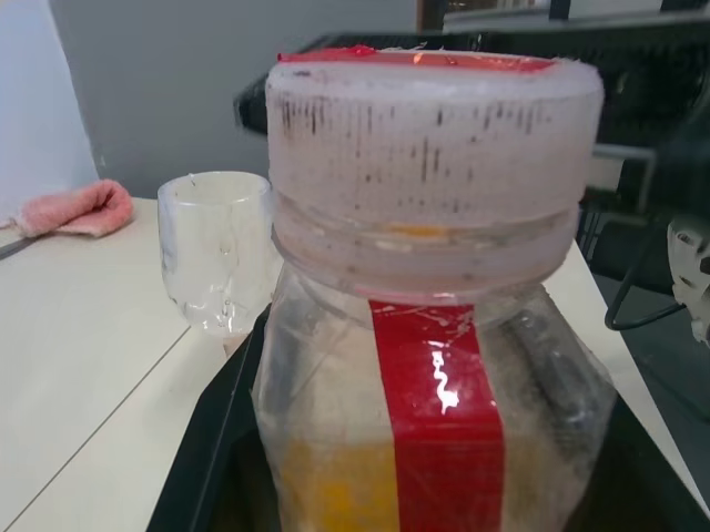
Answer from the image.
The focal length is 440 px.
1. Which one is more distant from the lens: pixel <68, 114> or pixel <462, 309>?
pixel <68, 114>
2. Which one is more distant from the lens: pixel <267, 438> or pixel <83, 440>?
pixel <83, 440>
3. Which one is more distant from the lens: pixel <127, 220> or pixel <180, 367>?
pixel <127, 220>
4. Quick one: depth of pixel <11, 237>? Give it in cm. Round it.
59
